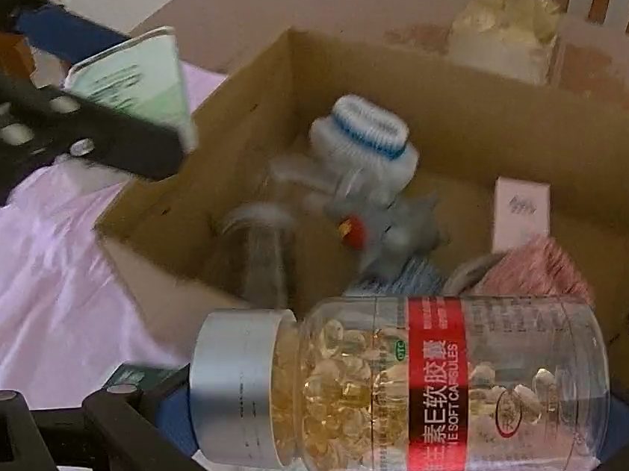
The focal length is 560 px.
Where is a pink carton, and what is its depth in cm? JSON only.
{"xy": [518, 210], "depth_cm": 37.5}
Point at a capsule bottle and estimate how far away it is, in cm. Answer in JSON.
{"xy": [399, 388], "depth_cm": 10.6}
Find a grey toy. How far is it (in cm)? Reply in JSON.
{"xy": [399, 228], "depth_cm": 32.0}
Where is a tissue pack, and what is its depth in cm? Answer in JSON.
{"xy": [138, 83], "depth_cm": 16.3}
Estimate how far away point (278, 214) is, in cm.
34.0
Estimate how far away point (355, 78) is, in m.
0.386
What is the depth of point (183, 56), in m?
0.535
